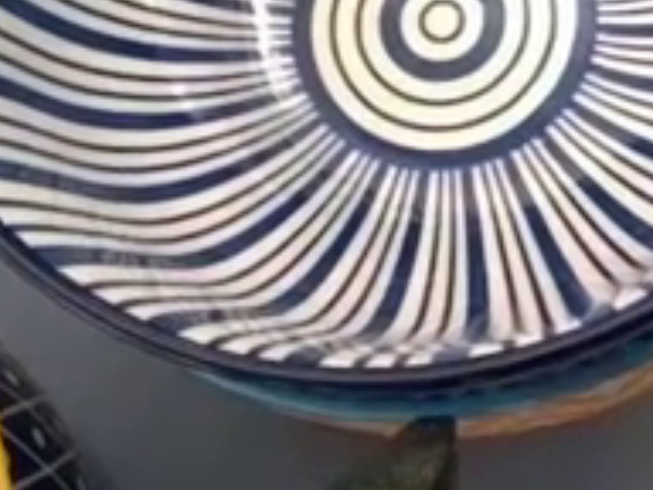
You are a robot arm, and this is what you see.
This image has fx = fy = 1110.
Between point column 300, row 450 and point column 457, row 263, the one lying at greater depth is point column 300, row 450.
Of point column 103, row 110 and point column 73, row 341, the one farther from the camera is point column 73, row 341.
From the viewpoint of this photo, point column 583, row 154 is 157 mm away.
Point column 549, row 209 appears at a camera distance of 156 mm.
